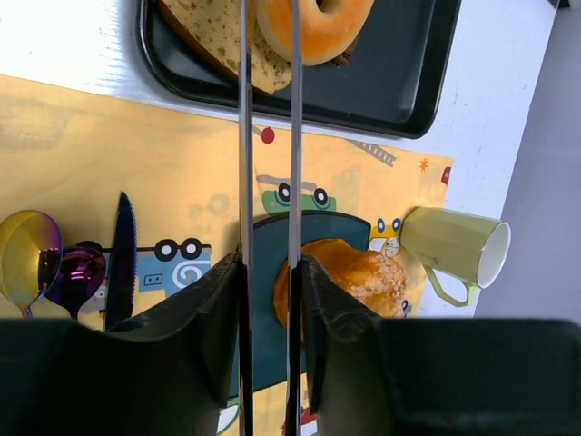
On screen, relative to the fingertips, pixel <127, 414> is lower.
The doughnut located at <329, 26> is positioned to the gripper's right.
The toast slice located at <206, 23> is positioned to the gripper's left.
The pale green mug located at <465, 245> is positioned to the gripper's right.
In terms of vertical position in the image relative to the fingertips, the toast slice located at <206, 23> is further up.
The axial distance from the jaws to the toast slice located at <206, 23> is 16.2cm.
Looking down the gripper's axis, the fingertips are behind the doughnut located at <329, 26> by 16.7cm.
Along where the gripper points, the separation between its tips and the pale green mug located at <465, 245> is 15.3cm.
